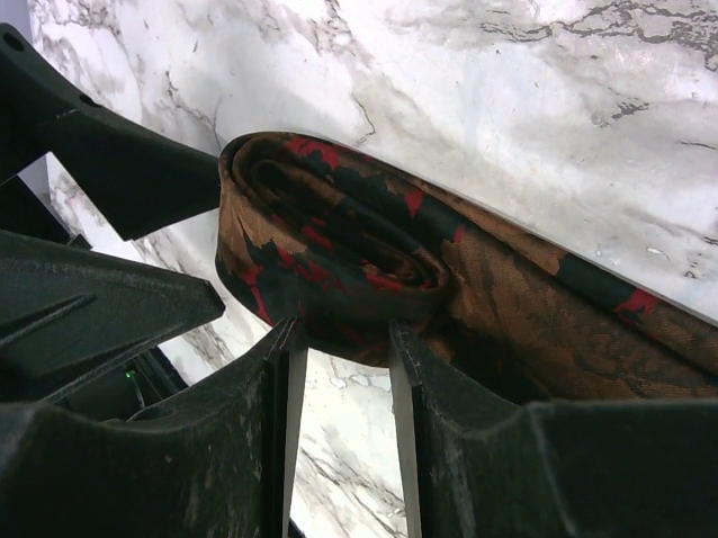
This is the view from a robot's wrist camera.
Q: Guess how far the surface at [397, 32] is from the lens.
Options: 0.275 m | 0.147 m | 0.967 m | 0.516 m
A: 0.147 m
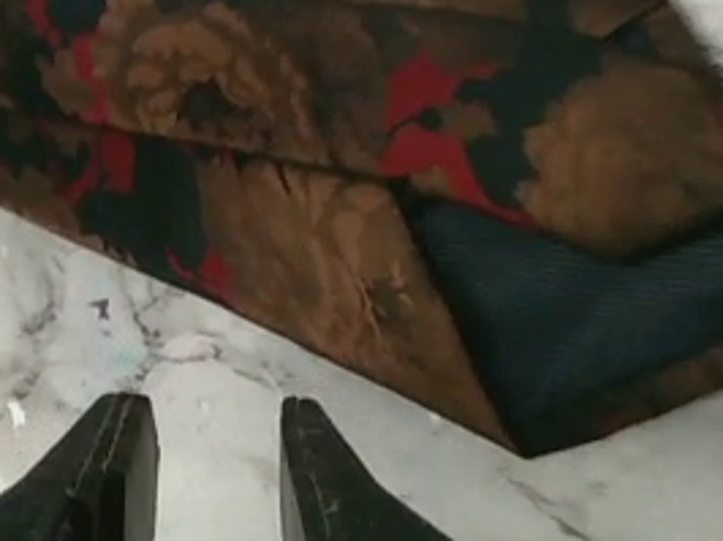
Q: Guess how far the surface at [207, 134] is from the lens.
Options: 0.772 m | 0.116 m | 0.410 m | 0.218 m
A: 0.218 m
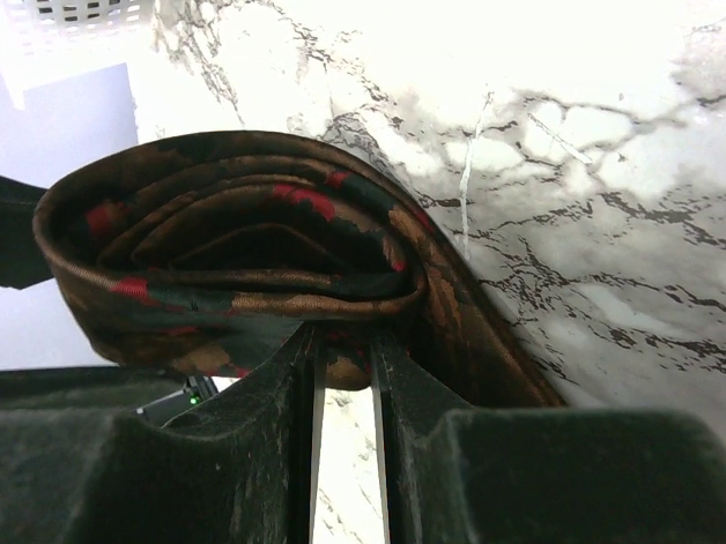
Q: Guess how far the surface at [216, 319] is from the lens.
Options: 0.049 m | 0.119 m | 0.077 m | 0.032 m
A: 0.119 m
